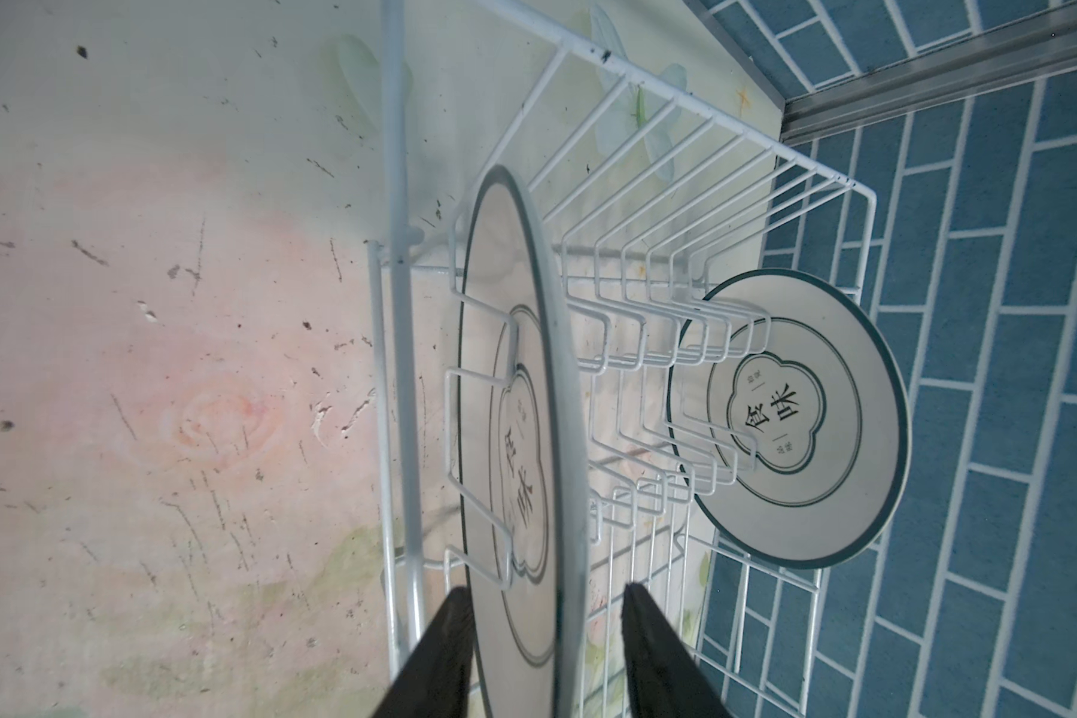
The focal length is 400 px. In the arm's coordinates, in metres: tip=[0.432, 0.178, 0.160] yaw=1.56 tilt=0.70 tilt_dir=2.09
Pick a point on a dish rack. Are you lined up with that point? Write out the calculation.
Dish rack: at (650, 237)
Spot straight below the gripper: (372, 446)
Offset right in the image ~ 0.217 m
Offset up in the image ~ 0.120 m
Image right, in the arm's axes = (cos(yaw), sin(yaw)) = (cos(1.56), sin(1.56)) = (0.011, 1.000)
Image up, in the arm's axes = (-sin(yaw), cos(yaw)) = (-1.000, 0.011)
Move = offset right * image right + offset up * image up = 0.217 * (0.011, 1.000) + 0.120 * (-1.000, 0.011) = (-0.118, 0.218) m
New position = tip + move = (0.432, 0.178) + (-0.118, 0.218) = (0.314, 0.396) m
Distance to move = sqrt((-0.118)**2 + 0.218**2) = 0.248 m
Lined up (within 0.02 m)? 0.248 >= 0.02, so no
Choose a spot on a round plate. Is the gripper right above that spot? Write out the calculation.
Round plate: at (809, 399)
Spot straight below the gripper: (372, 446)
Offset right in the image ~ 0.231 m
Offset up in the image ~ 0.014 m
Image right, in the arm's axes = (cos(yaw), sin(yaw)) = (cos(1.56), sin(1.56)) = (0.011, 1.000)
Image up, in the arm's axes = (-sin(yaw), cos(yaw)) = (-1.000, 0.011)
Move = offset right * image right + offset up * image up = 0.231 * (0.011, 1.000) + 0.014 * (-1.000, 0.011) = (-0.011, 0.231) m
New position = tip + move = (0.432, 0.178) + (-0.011, 0.231) = (0.421, 0.409) m
Distance to move = sqrt((-0.011)**2 + 0.231**2) = 0.231 m
Lined up (within 0.02 m)? 0.231 >= 0.02, so no
